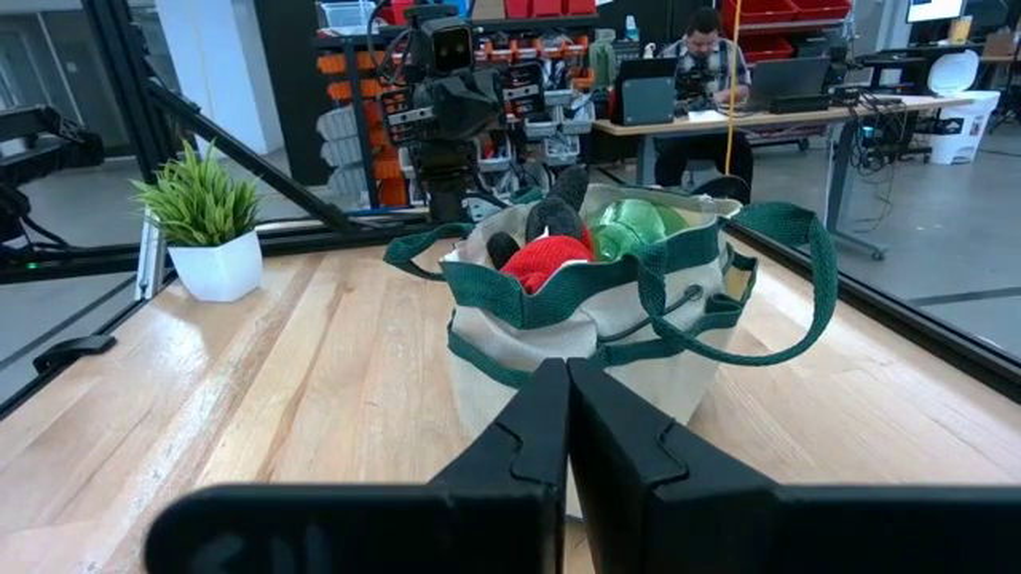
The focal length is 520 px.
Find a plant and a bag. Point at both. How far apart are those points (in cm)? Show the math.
Plant: pixel (203, 206), depth ~ 52.8 cm
Bag: pixel (635, 310), depth ~ 24.1 cm
Difference in the image plane ~ 38.9 cm
Depth difference = 52.8 - 24.1 = 28.7 cm
Total distance = sqrt(difference in the image plane**2 + depth difference**2) = sqrt(38.9**2 + 28.7**2) = 48.3 cm
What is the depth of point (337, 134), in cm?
279.1
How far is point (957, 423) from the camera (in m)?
0.322
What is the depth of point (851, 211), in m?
3.171
